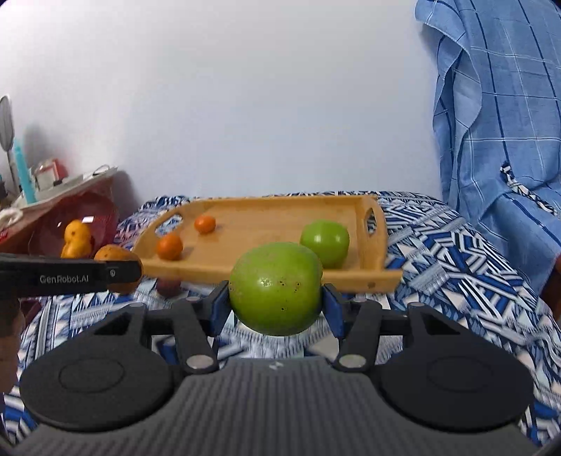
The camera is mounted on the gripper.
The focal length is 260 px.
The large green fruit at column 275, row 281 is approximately 45 mm in width.
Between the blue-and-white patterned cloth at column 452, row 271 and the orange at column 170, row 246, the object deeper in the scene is the orange.
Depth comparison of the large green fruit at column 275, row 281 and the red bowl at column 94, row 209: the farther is the red bowl.
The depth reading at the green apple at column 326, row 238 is 268 mm.
